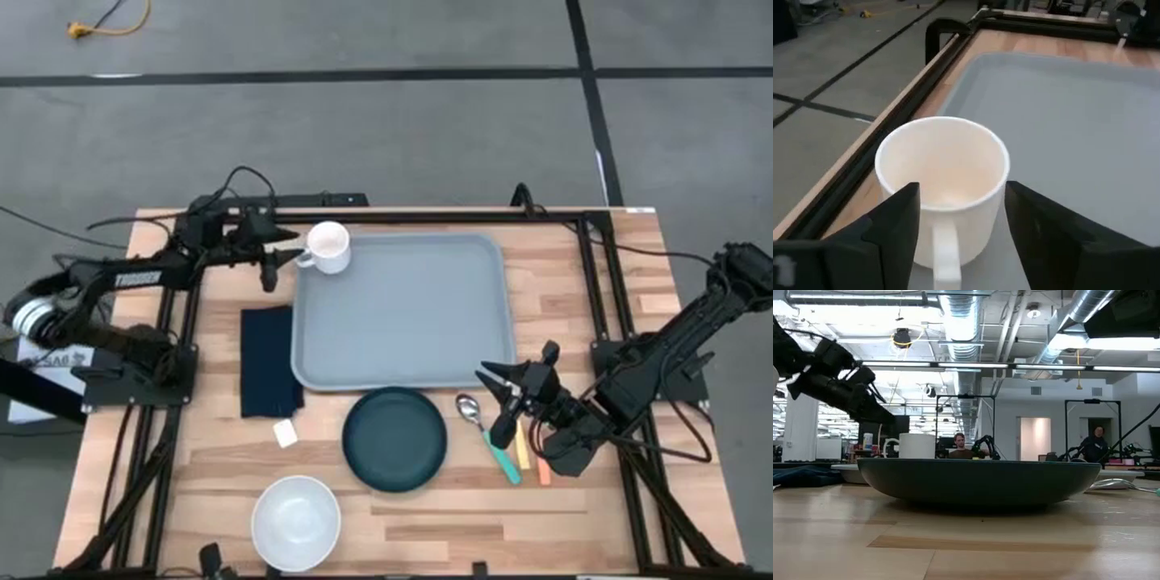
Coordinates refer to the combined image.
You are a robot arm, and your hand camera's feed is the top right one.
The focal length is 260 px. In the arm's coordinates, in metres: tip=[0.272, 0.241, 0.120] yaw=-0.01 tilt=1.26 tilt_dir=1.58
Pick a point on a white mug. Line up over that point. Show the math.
White mug: pixel (943, 177)
Spot straight below the gripper: (964, 251)
Error right in the picture ≈ -0.012 m
Error up in the picture ≈ 0.086 m
Picture right, in the arm's axes = (cos(yaw), sin(yaw)) = (cos(-0.01), sin(-0.01)) = (1.000, -0.010)
Picture up, in the arm's axes = (-sin(yaw), cos(yaw)) = (0.010, 1.000)
Move = error right × picture right + error up × picture up = -0.012 × (1.000, -0.010) + 0.086 × (0.010, 1.000) = (-0.011, 0.086) m
Goal = tip + move = (0.272, 0.241) + (-0.011, 0.086) = (0.261, 0.327) m
Length of the move = √((-0.011)² + 0.086²) = 0.087 m
Already lined up (within 0.02 m)? 0.087 ≥ 0.02, so no
